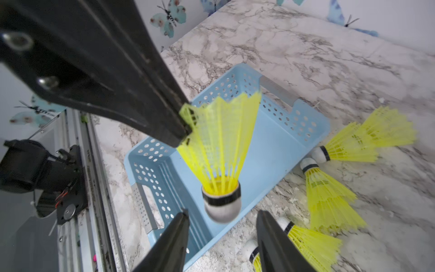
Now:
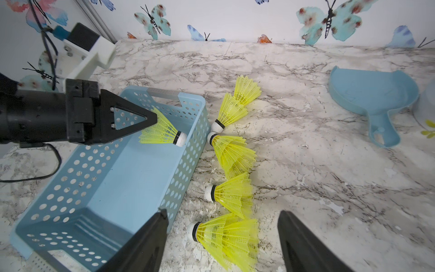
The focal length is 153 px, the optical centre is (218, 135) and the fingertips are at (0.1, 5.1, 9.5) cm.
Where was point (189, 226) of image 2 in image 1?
[249, 242]
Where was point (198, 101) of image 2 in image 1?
[321, 124]
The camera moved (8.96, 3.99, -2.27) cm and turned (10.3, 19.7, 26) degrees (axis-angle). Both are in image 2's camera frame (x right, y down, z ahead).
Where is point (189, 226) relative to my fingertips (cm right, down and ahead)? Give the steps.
In image 1: (249, 242)
Lens distortion: small
With the camera's turn undone = (249, 242) rotated by (-10.3, -19.7, -26) degrees = (252, 263)
Parallax in x = 252 − 189 = 63 px
Pixels from centre = 252 − 218 = 34 px
Depth = (focal length × move right − pixels from centre × move ahead) / parallax = (153 × 8.96 − 34 × (-2.27)) / 63 = (1370.88 − (-77.18)) / 63 = 1448.06 / 63 = 23.0 cm
Right of the camera ≈ -4.3 cm
Down from the camera ≈ 12.9 cm
Offset = (right, down, depth) − fingertips = (-4.3, 12.9, 23.0) − (0.1, 5.1, 9.5) = (-4.4, 7.8, 13.5) cm
If I closed now, would that point be between the fingertips? no
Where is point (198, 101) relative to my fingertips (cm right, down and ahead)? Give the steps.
In image 1: (321, 124)
Lens distortion: small
With the camera's turn undone = (321, 124) rotated by (-10.3, -19.7, -26) degrees = (250, 124)
Parallax in x = 250 − 198 = 52 px
Pixels from centre = 250 − 218 = 32 px
Depth = (focal length × move right − pixels from centre × move ahead) / parallax = (153 × 8.96 − 32 × (-2.27)) / 52 = (1370.88 − (-72.64)) / 52 = 1443.52 / 52 = 27.8 cm
Right of the camera ≈ -3.6 cm
Down from the camera ≈ -5.7 cm
Offset = (right, down, depth) − fingertips = (-3.6, -5.7, 27.8) − (0.1, 5.1, 9.5) = (-3.7, -10.8, 18.3) cm
If I closed now, would that point be between the fingertips? no
